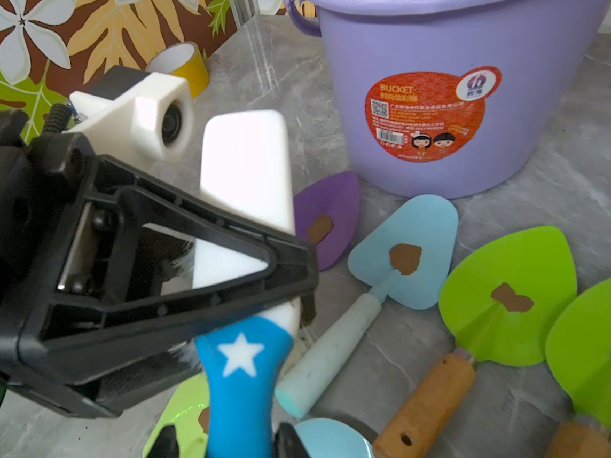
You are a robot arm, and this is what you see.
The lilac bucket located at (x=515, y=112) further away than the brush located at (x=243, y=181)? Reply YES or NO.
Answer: YES
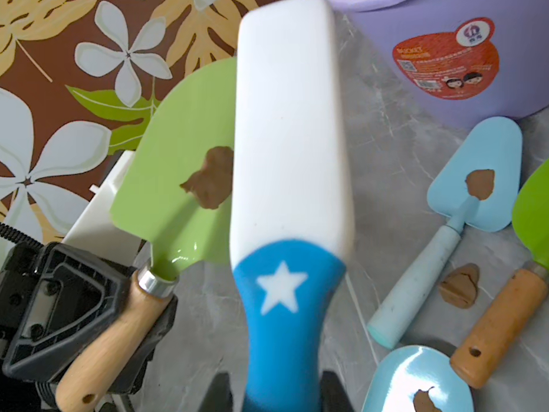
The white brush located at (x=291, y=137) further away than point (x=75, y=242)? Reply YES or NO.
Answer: NO
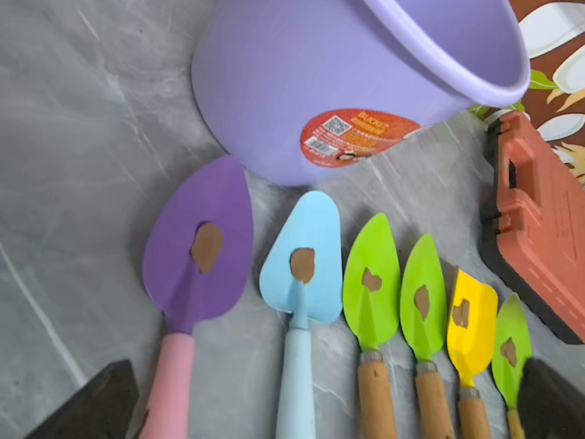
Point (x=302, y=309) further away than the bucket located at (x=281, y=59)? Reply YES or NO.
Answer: YES
